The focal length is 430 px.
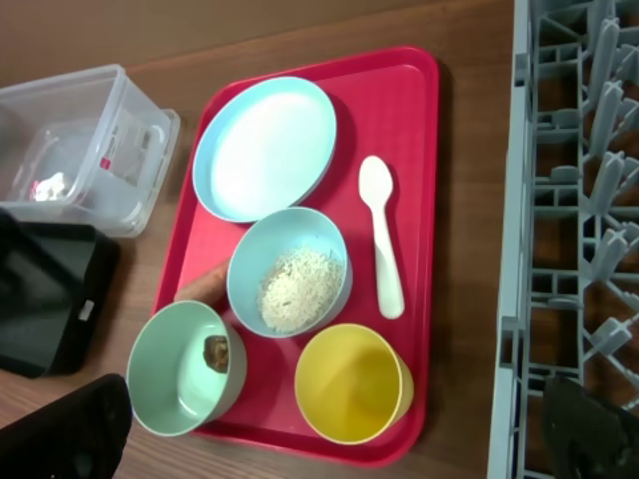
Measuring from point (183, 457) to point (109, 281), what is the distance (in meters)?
0.237

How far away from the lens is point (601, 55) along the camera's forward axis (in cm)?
30.9

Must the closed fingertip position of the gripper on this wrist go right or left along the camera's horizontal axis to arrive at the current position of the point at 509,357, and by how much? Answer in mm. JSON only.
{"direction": "right", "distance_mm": 107}

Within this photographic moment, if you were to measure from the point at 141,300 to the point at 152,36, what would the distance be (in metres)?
0.387

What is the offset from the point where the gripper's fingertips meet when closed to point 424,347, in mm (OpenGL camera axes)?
(81, -52, -248)

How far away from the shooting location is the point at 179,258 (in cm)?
49.9

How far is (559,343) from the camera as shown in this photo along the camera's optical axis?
1.023 feet

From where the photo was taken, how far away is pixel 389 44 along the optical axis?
1.604ft

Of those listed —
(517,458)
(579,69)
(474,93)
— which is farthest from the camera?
(474,93)

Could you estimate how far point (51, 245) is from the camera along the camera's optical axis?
61.6cm

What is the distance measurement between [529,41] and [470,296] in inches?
7.86

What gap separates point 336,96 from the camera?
0.491m

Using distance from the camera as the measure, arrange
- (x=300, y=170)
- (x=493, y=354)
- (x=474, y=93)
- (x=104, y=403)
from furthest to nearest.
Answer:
(x=300, y=170), (x=474, y=93), (x=493, y=354), (x=104, y=403)

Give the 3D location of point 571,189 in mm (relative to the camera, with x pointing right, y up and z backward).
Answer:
(199, 39, -331)

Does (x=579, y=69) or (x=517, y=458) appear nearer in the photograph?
(x=517, y=458)

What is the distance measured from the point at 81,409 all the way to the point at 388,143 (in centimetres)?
39.9

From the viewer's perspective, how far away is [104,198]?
19.85 inches

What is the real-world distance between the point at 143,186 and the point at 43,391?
273 millimetres

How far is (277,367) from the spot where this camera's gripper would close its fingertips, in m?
0.323

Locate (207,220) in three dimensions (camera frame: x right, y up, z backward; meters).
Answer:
(-0.130, 0.022, -0.509)

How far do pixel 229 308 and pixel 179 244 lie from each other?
0.358 feet

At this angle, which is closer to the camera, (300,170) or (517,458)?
(517,458)

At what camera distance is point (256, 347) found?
0.421 meters

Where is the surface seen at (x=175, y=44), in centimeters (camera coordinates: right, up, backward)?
(-21.1, 28.7, -63.8)

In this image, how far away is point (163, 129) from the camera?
0.576 m

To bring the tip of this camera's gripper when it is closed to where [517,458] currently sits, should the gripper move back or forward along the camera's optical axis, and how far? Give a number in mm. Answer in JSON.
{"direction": "forward", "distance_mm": 195}

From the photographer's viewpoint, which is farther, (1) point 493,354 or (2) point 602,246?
(1) point 493,354
